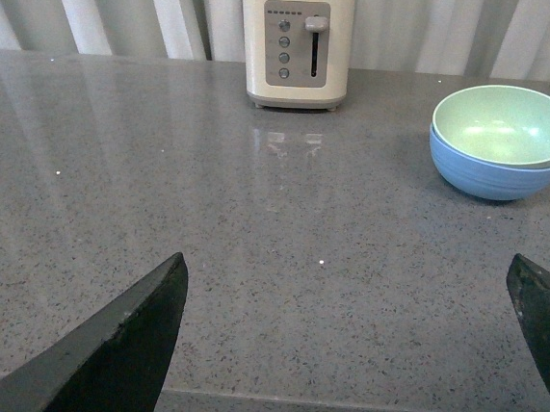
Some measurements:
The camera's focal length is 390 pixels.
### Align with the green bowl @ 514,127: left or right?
Right, as far as I can tell.

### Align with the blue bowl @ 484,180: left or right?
Right, as far as I can tell.

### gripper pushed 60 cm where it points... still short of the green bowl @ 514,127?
No

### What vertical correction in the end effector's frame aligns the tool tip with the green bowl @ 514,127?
You'd move 3.4 in down.

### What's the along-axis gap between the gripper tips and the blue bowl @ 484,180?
9.0 in.

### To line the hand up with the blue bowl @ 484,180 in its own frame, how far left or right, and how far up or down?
It's 6.1 in right and 4.0 in down.

